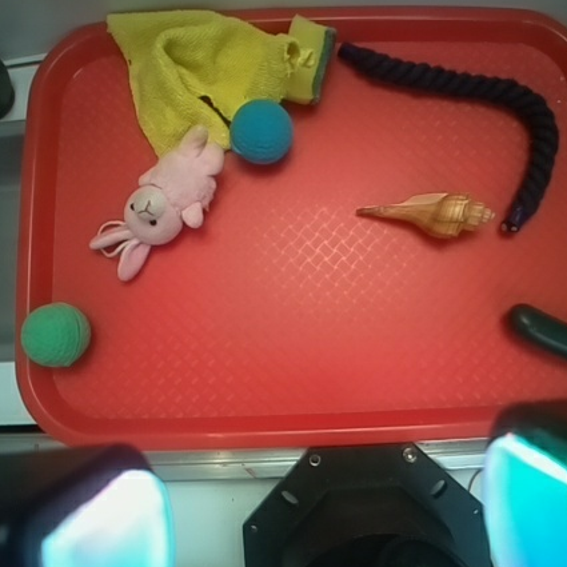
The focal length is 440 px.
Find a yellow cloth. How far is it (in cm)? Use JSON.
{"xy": [206, 54], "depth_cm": 27.5}
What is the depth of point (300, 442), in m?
0.27
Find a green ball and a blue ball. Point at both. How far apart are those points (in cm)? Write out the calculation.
Green ball: pixel (56, 334), depth ≈ 25.6 cm
Blue ball: pixel (262, 130), depth ≈ 26.7 cm
Offset across the image ≈ 17.4 cm
Depth offset = 26.7 − 25.6 = 1.1 cm
Total distance = √(offset across the image² + depth offset²) = √(17.4² + 1.1²) = 17.4 cm
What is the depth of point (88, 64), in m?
0.30
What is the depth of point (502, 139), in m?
0.30
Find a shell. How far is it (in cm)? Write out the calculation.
Pixel: (439, 215)
Edges: (425, 194), (425, 232)
Size in the image = 232 − 194 = 38 px
True size ≈ 2.5 cm
Distance = focal length × true size ÷ size in the image = 440 × 2.5 ÷ 38 = 28.9 cm
